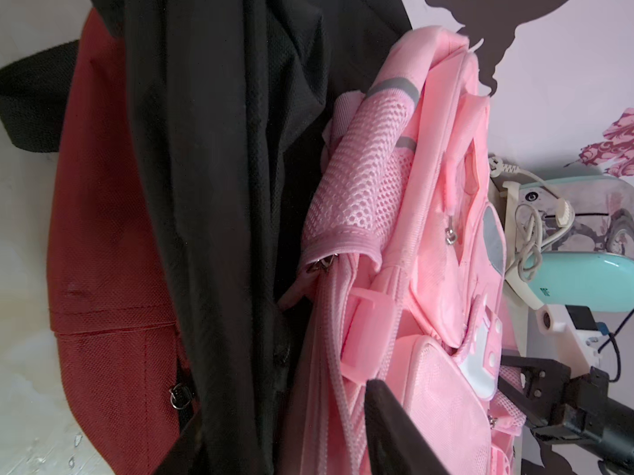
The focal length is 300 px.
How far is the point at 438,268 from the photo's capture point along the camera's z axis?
18.7 cm

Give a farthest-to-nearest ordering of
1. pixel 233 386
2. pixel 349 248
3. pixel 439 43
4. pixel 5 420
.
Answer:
pixel 439 43
pixel 5 420
pixel 349 248
pixel 233 386

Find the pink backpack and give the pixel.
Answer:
[419, 263]

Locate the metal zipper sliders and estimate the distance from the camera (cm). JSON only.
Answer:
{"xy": [322, 264], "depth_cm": 11.7}

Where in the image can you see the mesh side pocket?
(360, 172)

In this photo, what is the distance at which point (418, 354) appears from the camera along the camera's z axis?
16.7 cm

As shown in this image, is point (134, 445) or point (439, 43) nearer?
point (134, 445)

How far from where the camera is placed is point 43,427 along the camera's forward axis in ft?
0.47

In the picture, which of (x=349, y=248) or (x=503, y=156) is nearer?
(x=349, y=248)

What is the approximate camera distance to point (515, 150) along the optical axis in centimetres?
61.2

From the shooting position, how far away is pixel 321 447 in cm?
9.7

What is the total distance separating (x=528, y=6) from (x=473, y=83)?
1.058 ft

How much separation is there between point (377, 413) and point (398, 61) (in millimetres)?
160

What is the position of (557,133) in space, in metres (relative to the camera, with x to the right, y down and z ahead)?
(0.424, -0.174, 0.555)

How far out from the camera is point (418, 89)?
0.532 feet

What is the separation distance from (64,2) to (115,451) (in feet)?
0.76

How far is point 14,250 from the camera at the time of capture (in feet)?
0.46

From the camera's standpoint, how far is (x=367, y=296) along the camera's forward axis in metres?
0.13

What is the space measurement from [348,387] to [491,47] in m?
0.53

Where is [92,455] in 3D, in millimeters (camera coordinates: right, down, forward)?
(-127, 115, 158)
